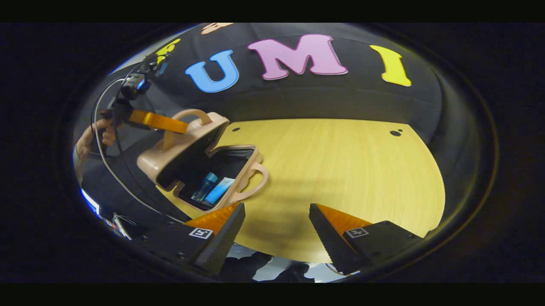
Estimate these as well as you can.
> What's the spatial distance between the spot at (x=338, y=226) and the blue-and-white tube at (x=219, y=190)?
about 36.9 centimetres
> What is the depth value of the wooden table at (x=340, y=170)?
about 34.5 centimetres
> What's the range from the camera to the spot at (x=368, y=118)?
about 47.7 centimetres
